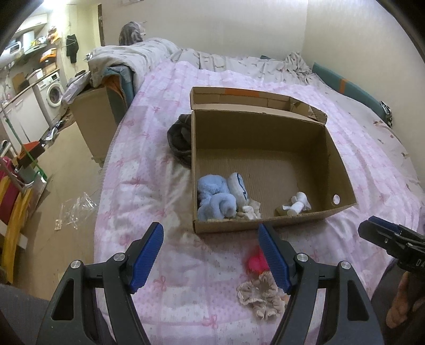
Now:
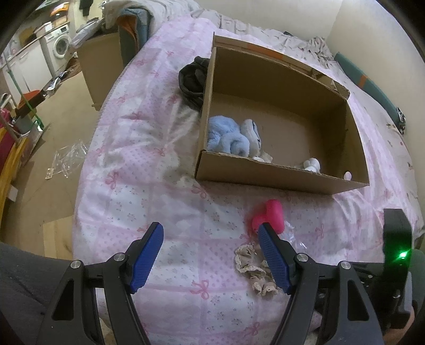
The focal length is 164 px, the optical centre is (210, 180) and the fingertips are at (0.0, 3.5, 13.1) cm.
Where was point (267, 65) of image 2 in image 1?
[243, 117]
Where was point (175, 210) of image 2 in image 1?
[181, 262]
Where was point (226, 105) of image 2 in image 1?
[213, 160]
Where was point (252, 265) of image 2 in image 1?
[253, 297]
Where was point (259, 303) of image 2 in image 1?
[263, 327]
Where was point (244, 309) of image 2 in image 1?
[250, 334]
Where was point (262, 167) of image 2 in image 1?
[248, 223]
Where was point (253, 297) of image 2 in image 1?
[257, 323]
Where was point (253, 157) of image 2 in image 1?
[242, 208]
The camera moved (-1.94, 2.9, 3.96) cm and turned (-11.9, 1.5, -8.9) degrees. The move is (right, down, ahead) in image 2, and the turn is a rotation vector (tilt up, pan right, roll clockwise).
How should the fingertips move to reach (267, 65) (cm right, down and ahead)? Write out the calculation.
Match in image 1: (243, 117)
Lens distortion: too large to triangulate
Depth ≈ 20.1 cm
Right of the camera ≈ 9.0 cm
Down from the camera ≈ -18.2 cm
Offset = (right, down, depth) - fingertips = (9.0, -18.2, 20.1) - (0.0, 3.5, 13.1) = (9.0, -21.7, 7.0) cm
Between the fingers? no
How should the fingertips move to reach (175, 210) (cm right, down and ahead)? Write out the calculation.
Match in image 1: (181, 262)
Lens distortion: too large to triangulate
Depth ≈ 19.5 cm
Right of the camera ≈ -4.3 cm
Down from the camera ≈ 3.7 cm
Offset = (right, down, depth) - fingertips = (-4.3, 3.7, 19.5) - (0.0, 3.5, 13.1) = (-4.3, 0.2, 6.4) cm
Between the fingers? no
